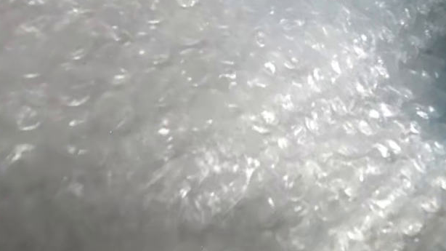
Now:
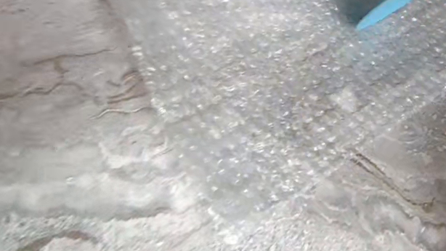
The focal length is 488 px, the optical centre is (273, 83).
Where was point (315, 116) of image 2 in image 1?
out of view
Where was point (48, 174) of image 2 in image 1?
out of view
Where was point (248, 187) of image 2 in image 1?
out of view
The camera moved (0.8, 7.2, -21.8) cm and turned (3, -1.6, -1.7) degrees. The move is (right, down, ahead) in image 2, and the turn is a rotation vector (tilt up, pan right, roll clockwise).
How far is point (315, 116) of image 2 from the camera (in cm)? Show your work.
Match in image 1: out of view, so can't triangulate
Depth by eye ≈ 32.9 cm
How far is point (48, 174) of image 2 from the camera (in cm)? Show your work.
Match in image 1: out of view, so can't triangulate
Depth by eye ≈ 24.7 cm
